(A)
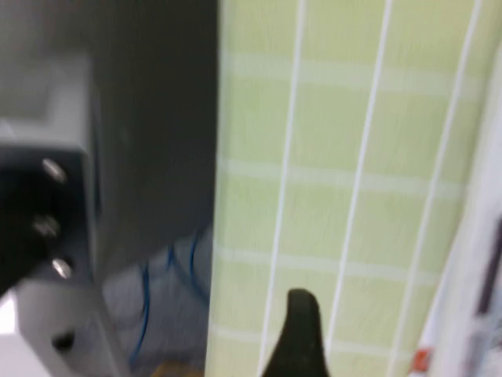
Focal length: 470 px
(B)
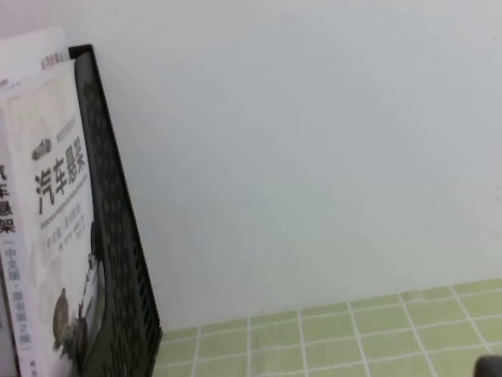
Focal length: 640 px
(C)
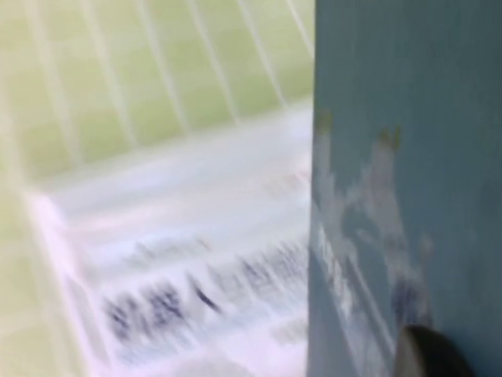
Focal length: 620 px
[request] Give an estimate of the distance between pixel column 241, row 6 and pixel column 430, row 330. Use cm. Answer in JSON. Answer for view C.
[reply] {"answer_cm": 43.1}
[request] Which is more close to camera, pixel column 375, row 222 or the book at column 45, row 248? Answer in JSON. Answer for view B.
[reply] {"answer": "book at column 45, row 248"}
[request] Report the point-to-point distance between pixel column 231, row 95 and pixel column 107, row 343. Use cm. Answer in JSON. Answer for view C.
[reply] {"answer_cm": 22.2}
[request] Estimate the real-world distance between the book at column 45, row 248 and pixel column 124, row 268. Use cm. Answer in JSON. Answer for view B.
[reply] {"answer_cm": 16.2}
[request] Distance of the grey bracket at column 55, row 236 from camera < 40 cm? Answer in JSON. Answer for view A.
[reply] {"answer": true}
